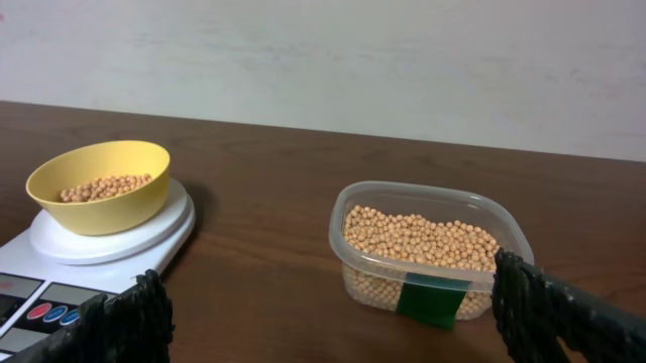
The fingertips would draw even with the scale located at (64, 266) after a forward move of 0.154 m.
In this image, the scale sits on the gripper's left.
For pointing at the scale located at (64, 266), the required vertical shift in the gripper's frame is down.
